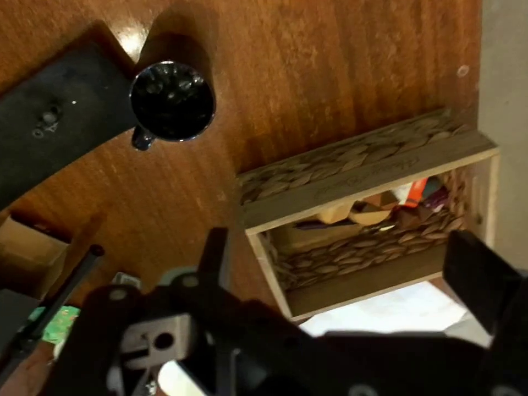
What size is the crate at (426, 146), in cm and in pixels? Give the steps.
Physical size ≈ 30.7 cm
Edges: (254, 251), (497, 174)
Size in the image = √((497 − 254)² + (251 − 174)²) = 255 px
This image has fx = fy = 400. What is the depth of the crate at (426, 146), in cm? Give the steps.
Depth = focal length × physical size ÷ size in the image = 400 × 30.7 ÷ 255 = 48.2 cm
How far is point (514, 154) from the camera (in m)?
1.74
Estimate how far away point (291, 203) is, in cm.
49.0
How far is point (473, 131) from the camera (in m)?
0.49
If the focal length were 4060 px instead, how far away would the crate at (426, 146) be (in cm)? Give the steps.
Depth = focal length × physical size ÷ size in the image = 4060 × 30.7 ÷ 255 = 488.8 cm
